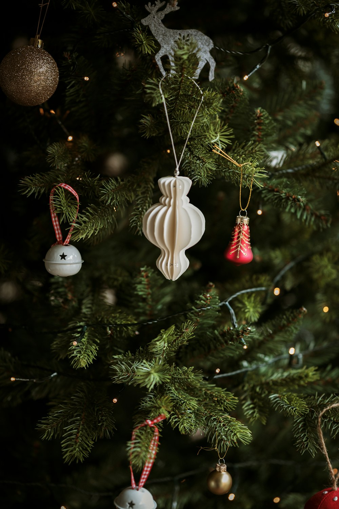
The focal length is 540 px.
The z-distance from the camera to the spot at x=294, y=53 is 73cm.
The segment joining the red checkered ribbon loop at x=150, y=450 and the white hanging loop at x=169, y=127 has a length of 30cm.
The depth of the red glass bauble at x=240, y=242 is 58cm.
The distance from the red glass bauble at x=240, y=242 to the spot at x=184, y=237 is 8cm.
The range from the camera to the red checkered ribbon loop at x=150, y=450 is 50cm.
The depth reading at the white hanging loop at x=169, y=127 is 51cm.
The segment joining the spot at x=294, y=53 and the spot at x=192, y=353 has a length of 43cm.
